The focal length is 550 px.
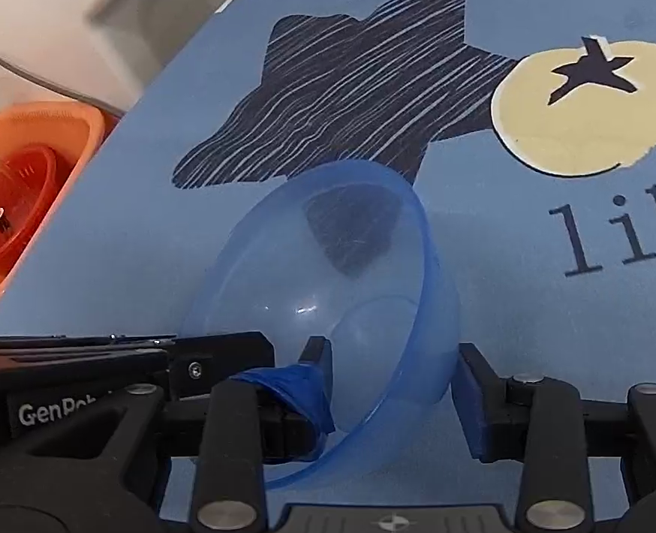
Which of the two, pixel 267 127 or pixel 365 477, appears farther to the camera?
pixel 267 127

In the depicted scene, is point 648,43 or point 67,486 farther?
point 648,43

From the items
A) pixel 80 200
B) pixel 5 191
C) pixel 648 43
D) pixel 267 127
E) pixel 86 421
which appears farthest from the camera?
pixel 5 191

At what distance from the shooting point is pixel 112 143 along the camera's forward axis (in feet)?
1.225

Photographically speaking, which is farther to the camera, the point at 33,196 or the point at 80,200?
the point at 33,196

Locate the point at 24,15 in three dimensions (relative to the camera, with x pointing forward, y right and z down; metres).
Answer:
(0.470, -0.319, -0.244)

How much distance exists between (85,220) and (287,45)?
17.5 cm

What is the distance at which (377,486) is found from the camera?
179 mm

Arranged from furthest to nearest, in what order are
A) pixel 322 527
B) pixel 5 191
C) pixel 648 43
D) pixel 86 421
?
pixel 5 191, pixel 648 43, pixel 86 421, pixel 322 527

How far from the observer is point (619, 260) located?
0.189m

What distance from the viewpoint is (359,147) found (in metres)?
0.274

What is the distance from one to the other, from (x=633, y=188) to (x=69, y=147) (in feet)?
2.075

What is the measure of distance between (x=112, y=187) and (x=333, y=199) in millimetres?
218

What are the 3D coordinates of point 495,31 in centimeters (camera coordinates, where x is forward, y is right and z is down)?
(28.8, 9.3, -13.3)

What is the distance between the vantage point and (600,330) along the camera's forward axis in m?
0.179

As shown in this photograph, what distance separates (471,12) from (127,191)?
23.8 cm

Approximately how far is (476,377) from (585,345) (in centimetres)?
8.7

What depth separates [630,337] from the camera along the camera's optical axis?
6.82 inches

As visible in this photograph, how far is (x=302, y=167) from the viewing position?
0.923 feet

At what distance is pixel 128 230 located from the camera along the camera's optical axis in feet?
1.015

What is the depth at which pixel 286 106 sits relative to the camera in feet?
1.032

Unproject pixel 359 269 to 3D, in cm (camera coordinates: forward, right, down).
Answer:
(18.8, 1.1, 0.1)

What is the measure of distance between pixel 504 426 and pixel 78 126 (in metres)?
0.616
